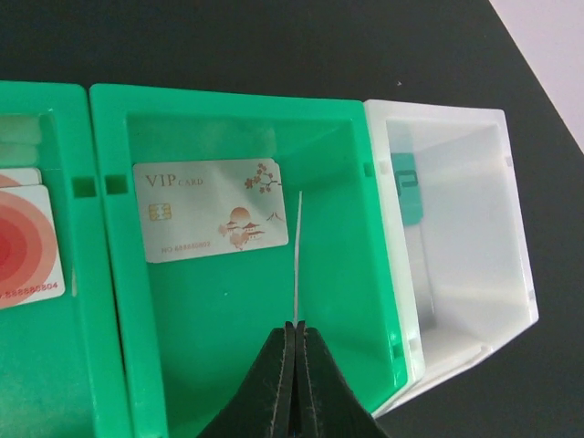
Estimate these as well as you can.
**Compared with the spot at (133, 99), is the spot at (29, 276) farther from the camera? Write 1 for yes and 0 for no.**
1

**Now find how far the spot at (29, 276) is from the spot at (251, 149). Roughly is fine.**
They're about 0.12 metres apart.

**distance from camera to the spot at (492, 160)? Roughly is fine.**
Approximately 0.24 metres.

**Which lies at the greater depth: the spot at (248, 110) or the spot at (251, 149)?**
That would be the spot at (251, 149).

